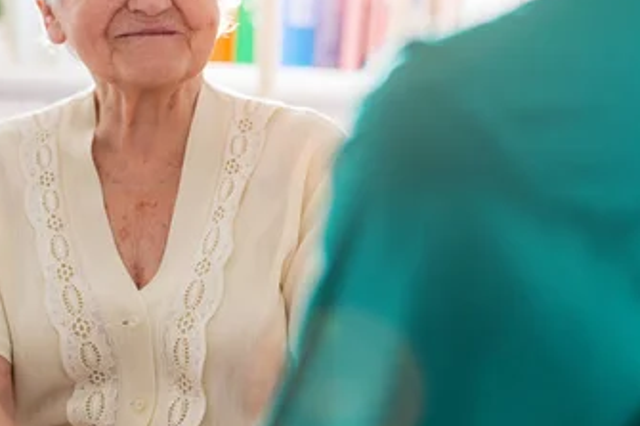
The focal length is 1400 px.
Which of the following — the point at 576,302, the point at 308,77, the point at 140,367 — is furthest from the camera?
the point at 308,77

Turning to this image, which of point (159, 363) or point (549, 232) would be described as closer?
point (549, 232)

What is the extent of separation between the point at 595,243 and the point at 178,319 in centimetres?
93

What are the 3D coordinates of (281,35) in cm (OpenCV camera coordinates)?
(-7, -33, 264)

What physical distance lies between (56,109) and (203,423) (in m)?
0.45

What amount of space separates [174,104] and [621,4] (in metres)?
1.03

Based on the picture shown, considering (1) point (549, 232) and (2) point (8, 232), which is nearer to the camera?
(1) point (549, 232)

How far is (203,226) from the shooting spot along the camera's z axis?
159 centimetres

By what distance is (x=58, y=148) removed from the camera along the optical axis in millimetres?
1663

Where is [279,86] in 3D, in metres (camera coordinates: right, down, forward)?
(-0.07, -0.23, 2.58)

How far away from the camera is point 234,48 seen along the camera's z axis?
2.62 m

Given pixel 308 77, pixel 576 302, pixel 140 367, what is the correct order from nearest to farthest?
pixel 576 302
pixel 140 367
pixel 308 77

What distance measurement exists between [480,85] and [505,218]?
0.06 metres

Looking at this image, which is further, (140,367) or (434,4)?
(434,4)

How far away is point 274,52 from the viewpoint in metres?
2.57

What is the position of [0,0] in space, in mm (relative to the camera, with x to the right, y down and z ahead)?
(-570, -379, 2496)

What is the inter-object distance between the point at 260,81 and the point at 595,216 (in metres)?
1.94

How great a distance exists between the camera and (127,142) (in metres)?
1.66

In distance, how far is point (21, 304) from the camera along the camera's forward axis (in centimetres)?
157

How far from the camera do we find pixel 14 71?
2.42m

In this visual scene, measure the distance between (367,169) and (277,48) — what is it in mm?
1978

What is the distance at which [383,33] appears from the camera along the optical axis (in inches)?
106

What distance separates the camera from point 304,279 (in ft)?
5.08
